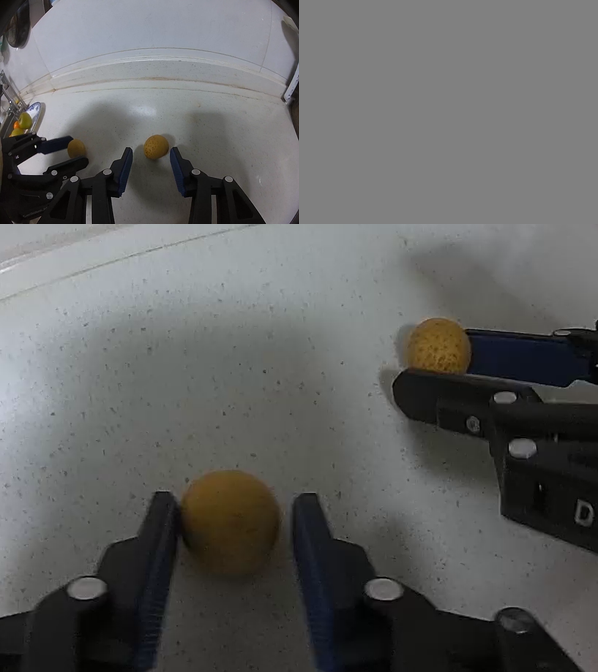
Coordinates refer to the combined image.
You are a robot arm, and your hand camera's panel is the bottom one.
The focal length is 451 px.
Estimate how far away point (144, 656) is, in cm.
6.9
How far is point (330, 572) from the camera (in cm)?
8.6
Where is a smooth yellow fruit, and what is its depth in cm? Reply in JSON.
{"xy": [230, 522], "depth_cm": 11.1}
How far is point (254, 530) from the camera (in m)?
0.112
